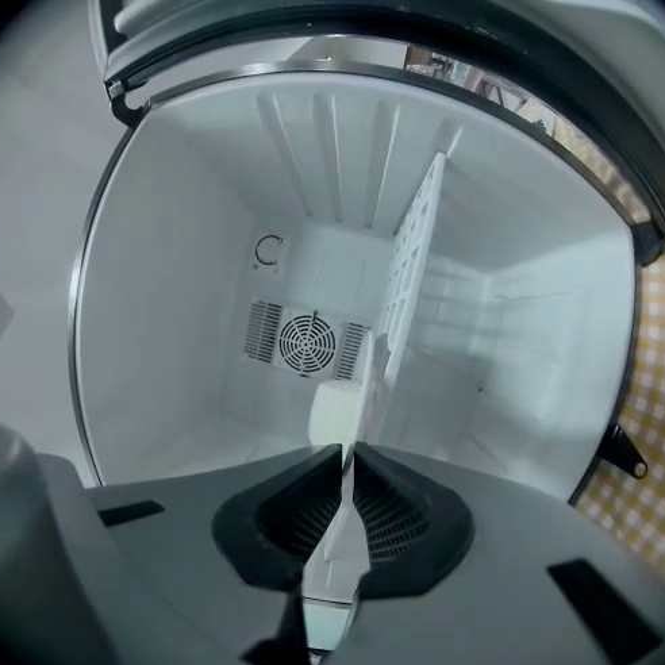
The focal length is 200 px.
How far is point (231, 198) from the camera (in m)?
0.203
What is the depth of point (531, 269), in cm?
18.9
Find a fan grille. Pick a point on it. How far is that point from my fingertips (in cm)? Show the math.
Where the fingertips would meet: pixel (333, 441), depth ≈ 10.7 cm
Fan grille: pixel (308, 345), depth ≈ 28.6 cm
Ahead = object depth - fingertip depth = 28.6 - 10.7 = 17.9 cm
Right of the fingertips ≈ -4.5 cm
Down from the fingertips ≈ -5.3 cm
Total distance = √(ahead² + right² + down²) = √(17.9² + (-4.5)² + (-5.3)²) = 19.2 cm
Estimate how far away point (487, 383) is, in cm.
24.1
